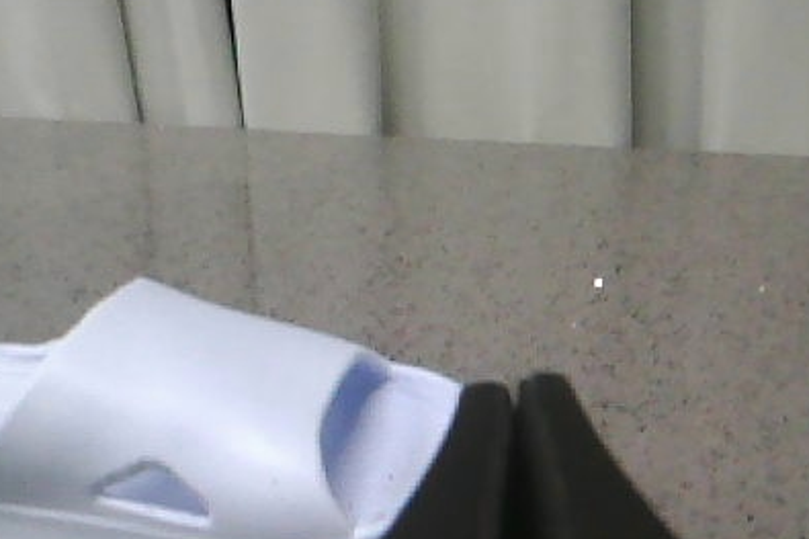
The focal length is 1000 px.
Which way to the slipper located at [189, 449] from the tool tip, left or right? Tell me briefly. The slipper located at [189, 449]? left.
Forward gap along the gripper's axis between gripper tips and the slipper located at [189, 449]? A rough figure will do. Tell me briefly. Still 5 inches.
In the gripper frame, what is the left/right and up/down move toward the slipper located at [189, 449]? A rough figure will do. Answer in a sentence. Move the gripper 3 inches left and 4 inches down.
